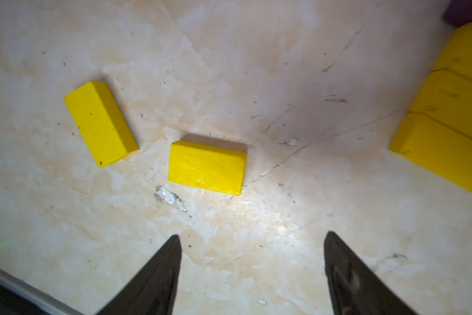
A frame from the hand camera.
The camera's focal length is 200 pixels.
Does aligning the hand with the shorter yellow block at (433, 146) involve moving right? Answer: yes
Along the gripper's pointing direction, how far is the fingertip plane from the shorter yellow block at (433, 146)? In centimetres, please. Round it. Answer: 6 centimetres
